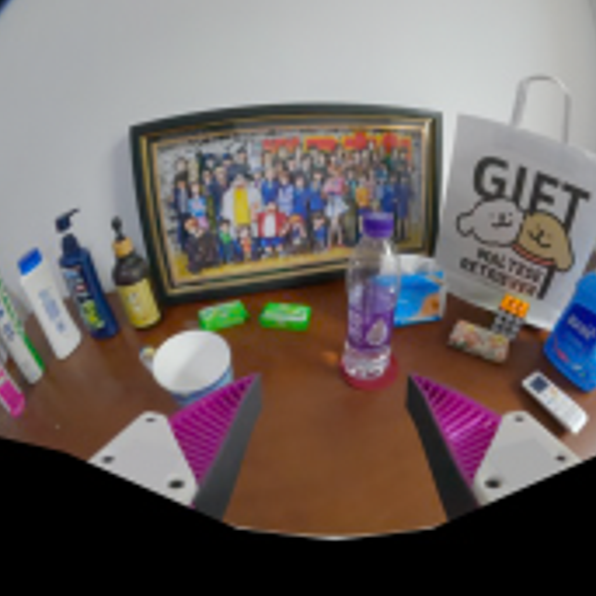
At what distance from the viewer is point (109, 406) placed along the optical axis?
37.5 centimetres

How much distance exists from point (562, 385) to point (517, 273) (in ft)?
0.731

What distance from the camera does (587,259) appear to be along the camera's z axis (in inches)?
12.86

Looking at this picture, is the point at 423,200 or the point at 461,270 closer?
the point at 461,270

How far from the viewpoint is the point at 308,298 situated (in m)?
0.585

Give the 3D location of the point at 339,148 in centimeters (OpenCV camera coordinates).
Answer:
(7.3, -27.6, 51.2)

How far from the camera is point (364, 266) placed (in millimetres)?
318

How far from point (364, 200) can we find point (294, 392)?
381 mm

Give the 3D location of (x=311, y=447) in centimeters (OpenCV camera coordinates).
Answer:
(1.2, 18.4, 34.0)

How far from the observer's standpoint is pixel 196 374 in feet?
1.074

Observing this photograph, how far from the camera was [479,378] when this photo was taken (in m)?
0.393

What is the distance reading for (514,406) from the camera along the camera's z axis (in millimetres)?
338

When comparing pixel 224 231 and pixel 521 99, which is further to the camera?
pixel 224 231

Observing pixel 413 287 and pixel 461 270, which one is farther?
pixel 461 270

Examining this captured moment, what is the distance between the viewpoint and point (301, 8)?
370 mm

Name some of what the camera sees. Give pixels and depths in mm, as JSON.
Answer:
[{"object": "framed group photograph", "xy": [287, 196], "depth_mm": 533}, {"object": "wooden counter", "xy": [329, 451], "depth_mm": 334}, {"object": "blue bottle", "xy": [590, 322], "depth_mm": 291}, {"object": "white paper gift bag", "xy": [528, 214], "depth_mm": 379}]

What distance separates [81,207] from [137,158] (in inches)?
7.96

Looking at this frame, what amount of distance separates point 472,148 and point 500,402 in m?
0.409
